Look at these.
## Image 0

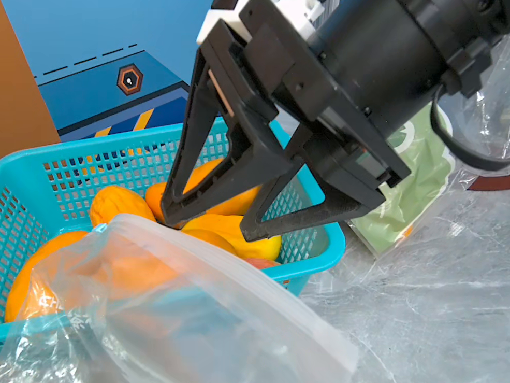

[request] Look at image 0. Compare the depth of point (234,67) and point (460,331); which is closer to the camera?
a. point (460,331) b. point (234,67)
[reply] b.
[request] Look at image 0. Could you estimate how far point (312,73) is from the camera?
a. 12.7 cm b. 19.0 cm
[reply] a.
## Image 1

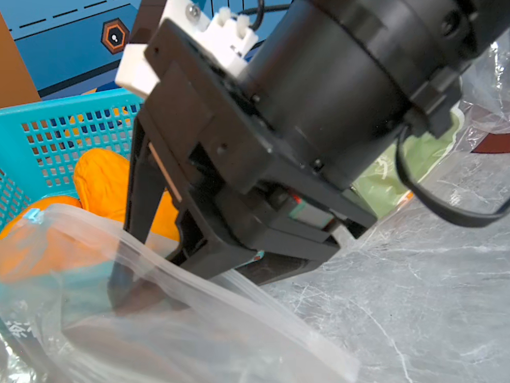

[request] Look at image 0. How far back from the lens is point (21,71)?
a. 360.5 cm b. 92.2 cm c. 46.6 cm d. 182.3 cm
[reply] c.
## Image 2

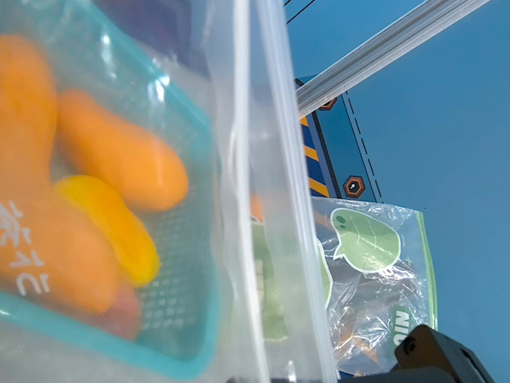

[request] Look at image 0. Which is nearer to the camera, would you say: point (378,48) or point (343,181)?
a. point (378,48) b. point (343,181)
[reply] a.
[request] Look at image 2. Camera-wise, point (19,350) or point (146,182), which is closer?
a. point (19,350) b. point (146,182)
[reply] a.
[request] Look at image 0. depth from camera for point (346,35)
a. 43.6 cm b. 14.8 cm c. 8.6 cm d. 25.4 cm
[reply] b.
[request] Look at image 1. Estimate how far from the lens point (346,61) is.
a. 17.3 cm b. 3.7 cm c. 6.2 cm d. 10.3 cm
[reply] d.
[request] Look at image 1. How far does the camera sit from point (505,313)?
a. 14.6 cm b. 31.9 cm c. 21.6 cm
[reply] b.
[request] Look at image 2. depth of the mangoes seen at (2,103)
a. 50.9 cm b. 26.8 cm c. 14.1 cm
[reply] b.
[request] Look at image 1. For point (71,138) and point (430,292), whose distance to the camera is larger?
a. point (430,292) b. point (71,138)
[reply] b.
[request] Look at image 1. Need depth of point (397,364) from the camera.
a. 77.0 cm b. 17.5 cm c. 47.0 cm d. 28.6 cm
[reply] d.
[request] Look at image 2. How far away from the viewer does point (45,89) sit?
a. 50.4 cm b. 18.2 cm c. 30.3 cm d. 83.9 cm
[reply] c.
